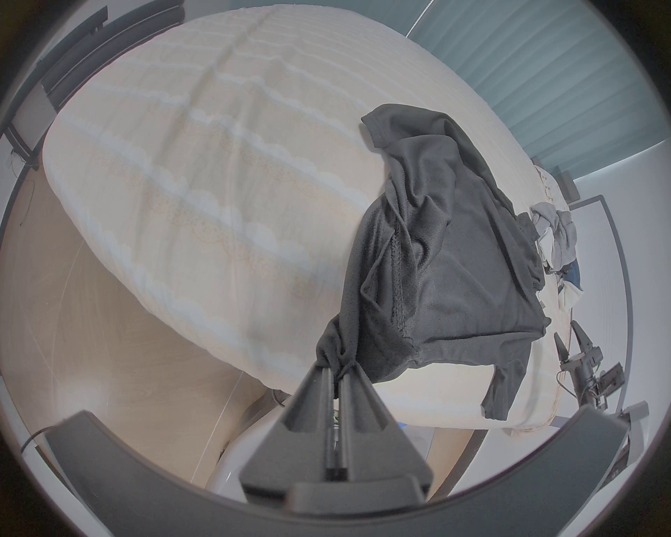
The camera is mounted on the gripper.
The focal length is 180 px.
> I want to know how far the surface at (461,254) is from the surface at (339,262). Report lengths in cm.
about 14.7 cm
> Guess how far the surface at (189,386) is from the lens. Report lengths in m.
about 0.394 m
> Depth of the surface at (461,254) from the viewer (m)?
about 0.181 m
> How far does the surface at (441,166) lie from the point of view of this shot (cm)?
about 16.1 cm
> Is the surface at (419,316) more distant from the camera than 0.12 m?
yes
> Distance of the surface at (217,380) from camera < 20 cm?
no
